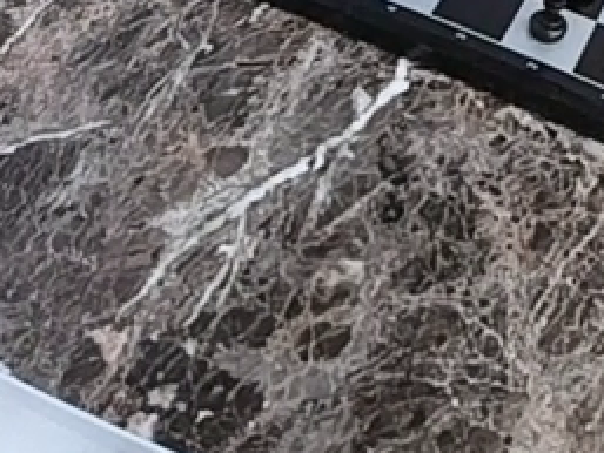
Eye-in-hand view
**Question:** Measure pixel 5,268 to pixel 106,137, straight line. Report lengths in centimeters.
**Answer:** 6.9 centimeters

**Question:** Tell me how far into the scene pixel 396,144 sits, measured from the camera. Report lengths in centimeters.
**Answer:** 31.1 centimeters

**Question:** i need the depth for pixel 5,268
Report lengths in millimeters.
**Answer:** 298 millimeters

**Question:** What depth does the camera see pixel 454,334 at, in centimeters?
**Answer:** 27.3 centimeters

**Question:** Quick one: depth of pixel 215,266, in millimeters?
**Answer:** 293 millimeters

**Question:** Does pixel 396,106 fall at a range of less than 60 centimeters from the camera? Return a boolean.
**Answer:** true

